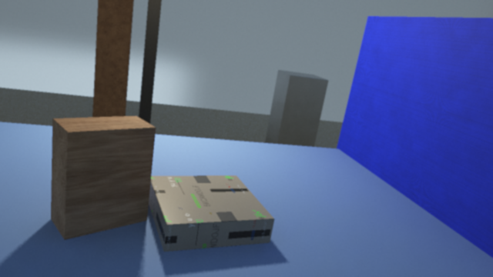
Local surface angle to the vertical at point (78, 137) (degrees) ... 0
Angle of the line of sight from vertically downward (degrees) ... 74
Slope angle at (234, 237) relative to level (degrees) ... 90
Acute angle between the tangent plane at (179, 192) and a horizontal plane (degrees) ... 0
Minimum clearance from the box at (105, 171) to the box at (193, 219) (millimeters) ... 12
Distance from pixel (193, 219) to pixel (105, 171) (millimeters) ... 152
